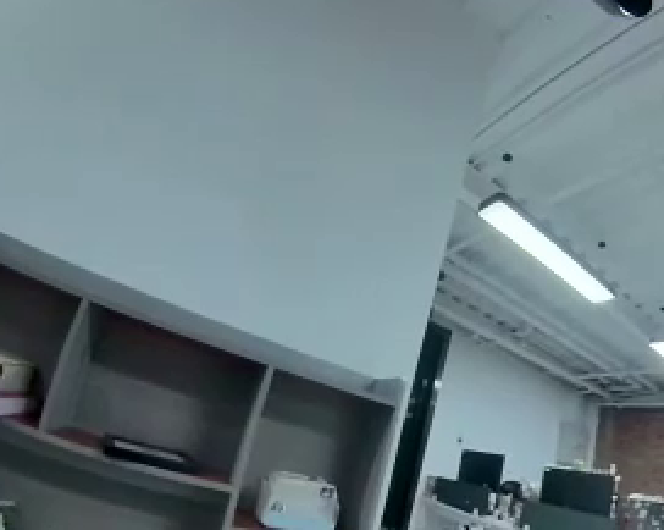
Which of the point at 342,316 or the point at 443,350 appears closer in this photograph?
the point at 342,316

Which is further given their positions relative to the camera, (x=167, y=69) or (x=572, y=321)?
(x=572, y=321)

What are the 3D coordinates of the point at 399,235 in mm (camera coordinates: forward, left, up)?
(884, -156, 73)

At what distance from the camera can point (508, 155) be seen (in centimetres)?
183.2

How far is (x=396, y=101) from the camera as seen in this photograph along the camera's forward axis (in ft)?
3.313

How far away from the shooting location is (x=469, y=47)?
1.244m

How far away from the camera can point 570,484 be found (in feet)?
5.593

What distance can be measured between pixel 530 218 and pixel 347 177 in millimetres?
1181

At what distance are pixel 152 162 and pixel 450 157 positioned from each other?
0.742 meters

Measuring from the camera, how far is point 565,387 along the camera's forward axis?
3.676 meters

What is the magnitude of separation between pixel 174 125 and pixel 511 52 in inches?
52.96

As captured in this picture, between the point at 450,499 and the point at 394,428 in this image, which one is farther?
the point at 450,499

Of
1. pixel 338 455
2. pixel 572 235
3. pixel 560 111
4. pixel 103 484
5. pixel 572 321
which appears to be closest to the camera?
pixel 103 484

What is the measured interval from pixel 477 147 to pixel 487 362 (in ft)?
7.883

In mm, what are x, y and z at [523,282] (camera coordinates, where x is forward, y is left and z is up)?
(2708, -1518, -86)

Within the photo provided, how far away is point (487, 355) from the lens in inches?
136.85

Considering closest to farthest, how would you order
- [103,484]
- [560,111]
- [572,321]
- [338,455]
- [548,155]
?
[103,484]
[338,455]
[560,111]
[548,155]
[572,321]

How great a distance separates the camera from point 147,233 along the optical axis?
0.687 meters

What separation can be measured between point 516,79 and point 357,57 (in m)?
0.894

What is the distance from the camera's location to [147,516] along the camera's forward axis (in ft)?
1.768

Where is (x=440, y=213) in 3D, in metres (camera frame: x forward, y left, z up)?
(0.959, -0.278, 0.143)

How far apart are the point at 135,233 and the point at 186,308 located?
0.546ft

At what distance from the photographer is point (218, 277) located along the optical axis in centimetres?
70.7
